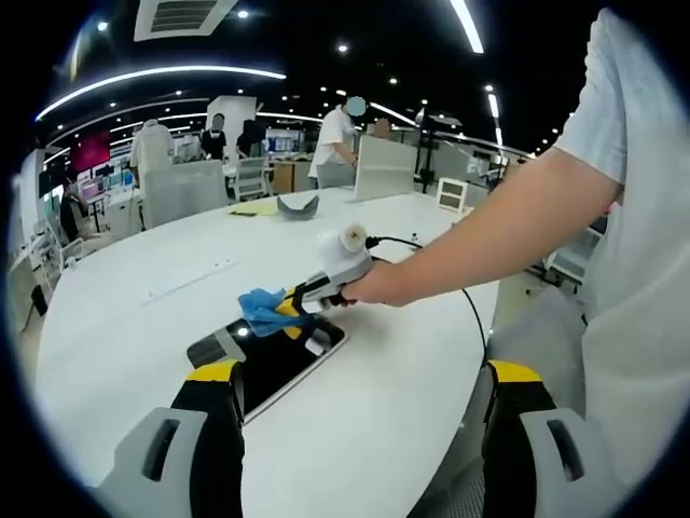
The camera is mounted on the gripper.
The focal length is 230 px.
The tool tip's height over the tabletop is 18 centimetres.
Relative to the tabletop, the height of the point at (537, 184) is 29 centimetres.
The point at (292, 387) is 0 centimetres above the tabletop.
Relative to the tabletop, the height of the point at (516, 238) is 23 centimetres.
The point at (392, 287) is 11 centimetres above the tabletop.
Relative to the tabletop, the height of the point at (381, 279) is 12 centimetres.
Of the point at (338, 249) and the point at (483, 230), the point at (483, 230) is higher.
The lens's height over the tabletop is 28 centimetres.
